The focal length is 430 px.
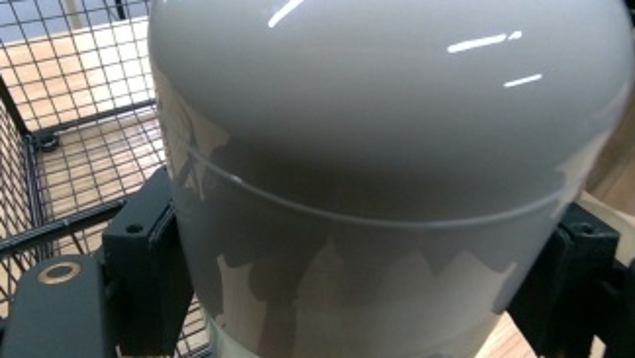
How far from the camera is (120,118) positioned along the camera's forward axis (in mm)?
306

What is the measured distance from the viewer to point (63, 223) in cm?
10.3

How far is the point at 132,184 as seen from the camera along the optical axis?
0.255 metres

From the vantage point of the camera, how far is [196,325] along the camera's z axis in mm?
191

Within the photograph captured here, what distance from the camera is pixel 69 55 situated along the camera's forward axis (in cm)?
37.4

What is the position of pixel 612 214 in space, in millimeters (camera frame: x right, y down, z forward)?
(125, 15, 187)

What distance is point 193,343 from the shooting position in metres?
0.185

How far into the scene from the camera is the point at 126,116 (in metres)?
0.308

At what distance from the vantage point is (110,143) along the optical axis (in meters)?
0.284

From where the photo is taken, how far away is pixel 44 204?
24.0cm

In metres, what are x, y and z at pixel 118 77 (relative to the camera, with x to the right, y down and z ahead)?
(-0.169, -0.087, 0.349)

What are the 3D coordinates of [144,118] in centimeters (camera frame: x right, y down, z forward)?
(-12.9, -4.5, 30.7)
